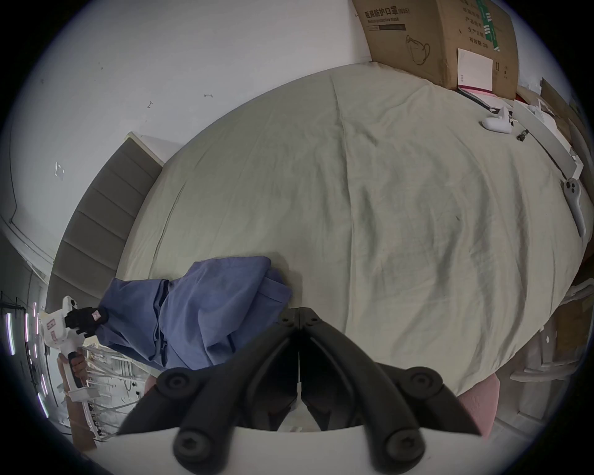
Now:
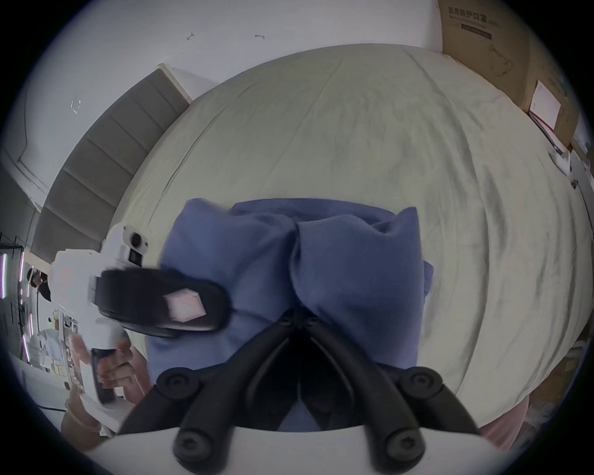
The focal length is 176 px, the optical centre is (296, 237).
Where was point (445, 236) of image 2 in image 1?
[311, 260]
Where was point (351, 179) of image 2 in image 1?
[256, 235]
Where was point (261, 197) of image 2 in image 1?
[211, 255]
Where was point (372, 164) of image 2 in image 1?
[269, 220]
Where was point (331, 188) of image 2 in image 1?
[245, 244]
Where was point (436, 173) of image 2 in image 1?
[312, 213]
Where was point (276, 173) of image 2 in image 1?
[218, 238]
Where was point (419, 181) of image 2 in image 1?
[297, 224]
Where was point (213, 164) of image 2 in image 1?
[184, 233]
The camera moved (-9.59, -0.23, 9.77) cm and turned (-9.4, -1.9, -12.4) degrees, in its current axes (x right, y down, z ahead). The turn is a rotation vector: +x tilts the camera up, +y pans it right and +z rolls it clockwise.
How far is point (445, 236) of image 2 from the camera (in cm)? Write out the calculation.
Match in image 1: (311, 260)
Lens distortion: too large to triangulate
Estimated depth ≈ 10.6 cm
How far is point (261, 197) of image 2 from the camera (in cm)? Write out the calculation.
Match in image 1: (211, 255)
Lens distortion: too large to triangulate
Estimated depth ≈ 17.9 cm
